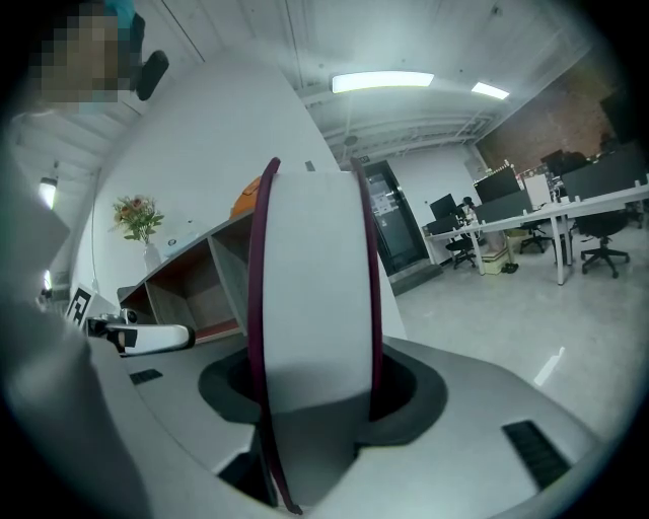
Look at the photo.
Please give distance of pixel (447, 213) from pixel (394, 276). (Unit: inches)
about 62.4 inches
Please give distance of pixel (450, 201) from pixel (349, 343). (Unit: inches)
about 117.6 inches
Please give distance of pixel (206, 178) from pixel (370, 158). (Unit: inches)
about 129.2 inches
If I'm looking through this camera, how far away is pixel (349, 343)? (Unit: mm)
about 63 millimetres
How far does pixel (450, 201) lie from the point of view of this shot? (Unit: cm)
about 201.1 centimetres
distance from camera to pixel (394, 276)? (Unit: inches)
about 119.7 inches
